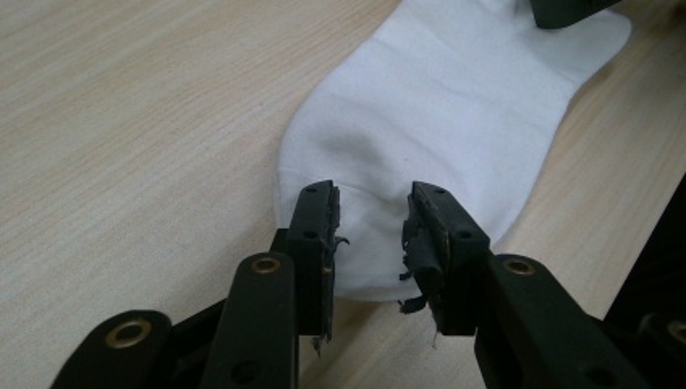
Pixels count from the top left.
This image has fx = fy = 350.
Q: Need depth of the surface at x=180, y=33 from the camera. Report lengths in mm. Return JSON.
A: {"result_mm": 139}
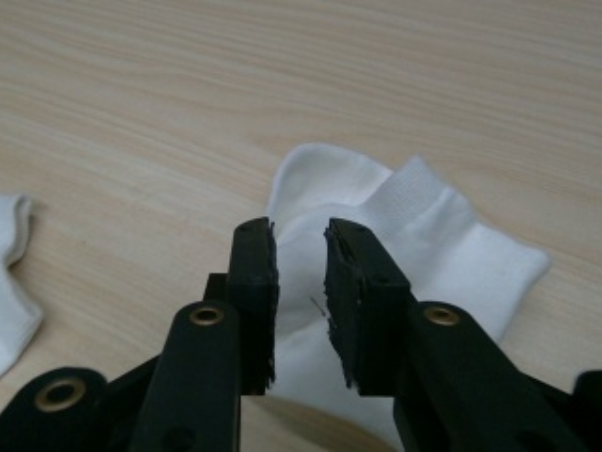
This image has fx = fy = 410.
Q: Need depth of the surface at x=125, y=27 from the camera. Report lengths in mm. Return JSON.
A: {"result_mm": 237}
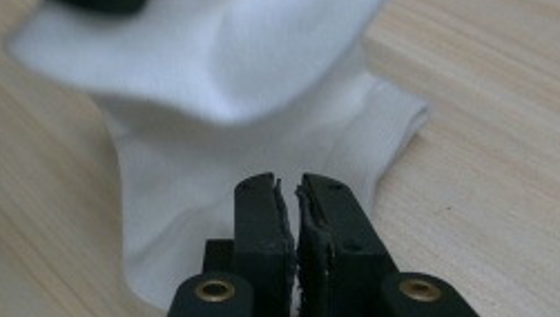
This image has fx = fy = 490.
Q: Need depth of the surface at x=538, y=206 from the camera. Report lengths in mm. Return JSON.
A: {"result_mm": 135}
